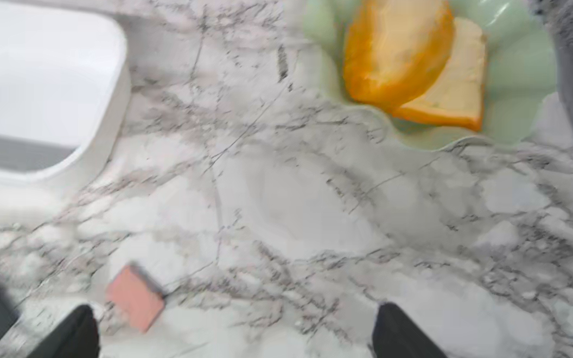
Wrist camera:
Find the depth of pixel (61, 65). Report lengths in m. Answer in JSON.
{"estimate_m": 0.358}
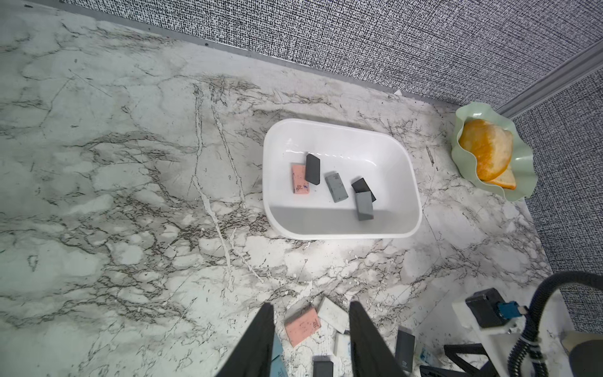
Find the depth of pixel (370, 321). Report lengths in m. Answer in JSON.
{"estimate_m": 0.081}
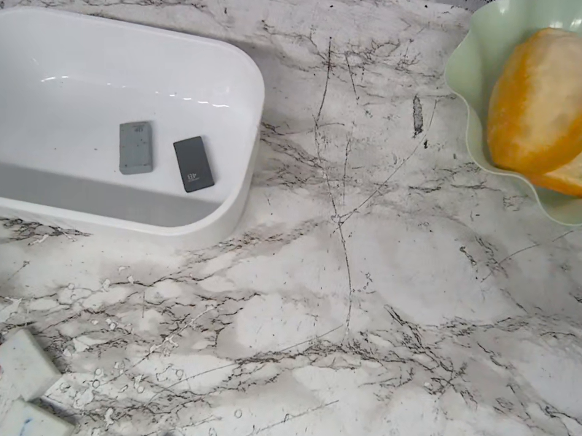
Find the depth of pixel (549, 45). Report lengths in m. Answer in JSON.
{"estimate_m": 0.324}
